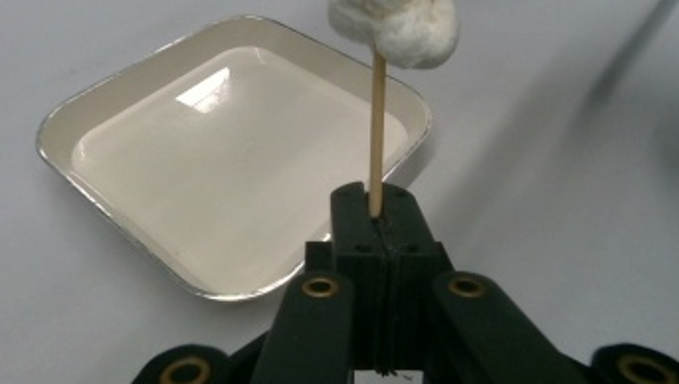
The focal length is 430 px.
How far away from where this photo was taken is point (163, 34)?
11.05 inches

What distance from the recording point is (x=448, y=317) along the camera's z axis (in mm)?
66

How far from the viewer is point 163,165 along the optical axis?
0.209m

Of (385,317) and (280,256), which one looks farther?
(280,256)

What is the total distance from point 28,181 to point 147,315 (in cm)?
9.9

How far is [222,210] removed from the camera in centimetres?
19.5

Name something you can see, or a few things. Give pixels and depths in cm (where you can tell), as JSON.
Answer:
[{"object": "tray", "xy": [84, 113], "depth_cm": 21.5}, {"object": "white cotton wad", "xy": [392, 8], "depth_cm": 8.5}, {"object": "wooden stick", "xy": [377, 135]}]

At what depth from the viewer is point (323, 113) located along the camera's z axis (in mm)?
238

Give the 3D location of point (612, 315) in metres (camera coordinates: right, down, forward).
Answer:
(0.110, 0.050, 0.176)

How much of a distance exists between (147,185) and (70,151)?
46mm

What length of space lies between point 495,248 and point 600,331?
50mm

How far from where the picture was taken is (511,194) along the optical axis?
0.696 ft

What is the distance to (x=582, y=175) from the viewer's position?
0.731 feet

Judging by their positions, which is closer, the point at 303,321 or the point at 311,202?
the point at 303,321

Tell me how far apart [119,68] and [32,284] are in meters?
0.144

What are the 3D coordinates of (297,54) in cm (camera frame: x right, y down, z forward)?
(-2.6, -8.3, 26.0)

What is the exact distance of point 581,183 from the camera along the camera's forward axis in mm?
220

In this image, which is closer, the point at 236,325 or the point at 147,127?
the point at 236,325
